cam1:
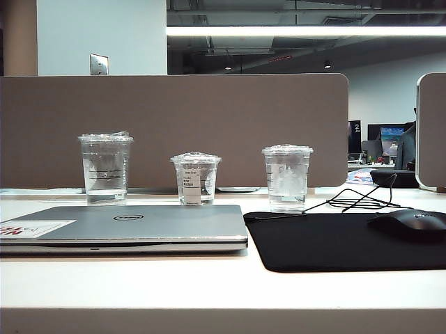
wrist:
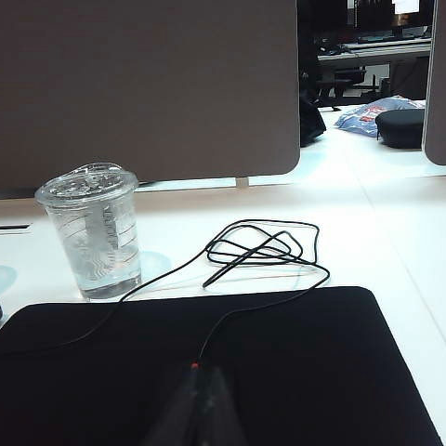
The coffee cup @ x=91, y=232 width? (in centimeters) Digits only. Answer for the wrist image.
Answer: 7.6
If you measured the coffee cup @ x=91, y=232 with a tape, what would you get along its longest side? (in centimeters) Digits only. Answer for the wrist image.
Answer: 13.7
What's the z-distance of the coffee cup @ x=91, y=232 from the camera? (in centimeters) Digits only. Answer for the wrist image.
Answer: 40.0
